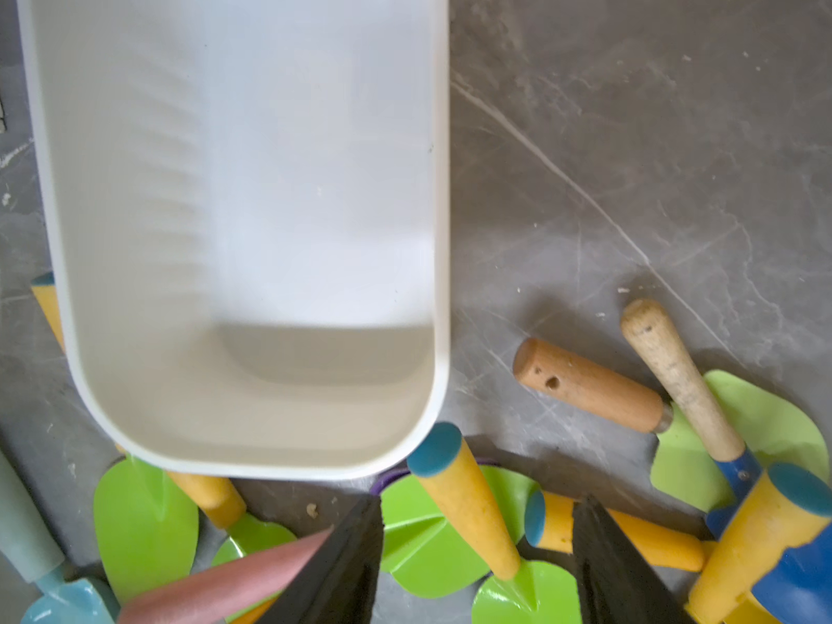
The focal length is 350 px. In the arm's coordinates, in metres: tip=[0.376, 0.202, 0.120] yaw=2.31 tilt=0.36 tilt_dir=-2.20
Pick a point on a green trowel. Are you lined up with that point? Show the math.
Green trowel: pixel (451, 476)
Where the gripper would land: (483, 383)
Gap right in the picture ≈ -0.010 m
Gap up in the picture ≈ -0.019 m
Picture right, in the arm's axes = (cos(yaw), sin(yaw)) = (cos(2.31), sin(2.31)) = (-0.674, 0.739)
Picture up, in the arm's axes = (-sin(yaw), cos(yaw)) = (-0.739, -0.674)
Move = gap right × picture right + gap up × picture up = -0.010 × (-0.674, 0.739) + (-0.019) × (-0.739, -0.674) = (0.021, 0.005) m
Goal = tip + move = (0.376, 0.202) + (0.021, 0.005) = (0.397, 0.207) m
Distance to move = √(0.021² + 0.005²) = 0.022 m
Lined up (within 0.02 m)? 0.022 ≥ 0.02, so no
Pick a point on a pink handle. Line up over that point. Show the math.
Pink handle: pixel (232, 583)
Where the gripper would land: (483, 383)
Gap right in the picture ≈ -0.118 m
Gap up in the picture ≈ -0.079 m
Picture right, in the arm's axes = (cos(yaw), sin(yaw)) = (cos(2.31), sin(2.31)) = (-0.674, 0.739)
Picture up, in the arm's axes = (-sin(yaw), cos(yaw)) = (-0.739, -0.674)
Move = gap right × picture right + gap up × picture up = -0.118 × (-0.674, 0.739) + (-0.079) × (-0.739, -0.674) = (0.138, -0.034) m
Goal = tip + move = (0.376, 0.202) + (0.138, -0.034) = (0.514, 0.168) m
Distance to move = √(0.138² + (-0.034)²) = 0.142 m
Lined up already (within 0.02 m)? 0.142 ≥ 0.02, so no
